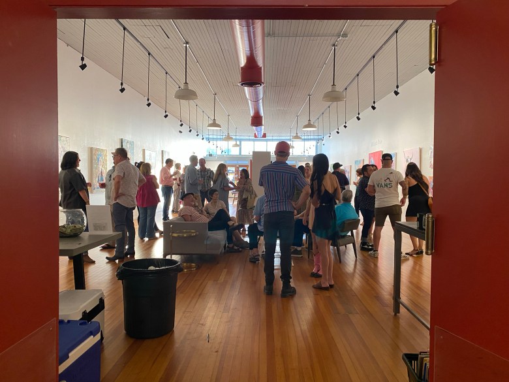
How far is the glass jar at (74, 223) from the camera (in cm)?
286.3
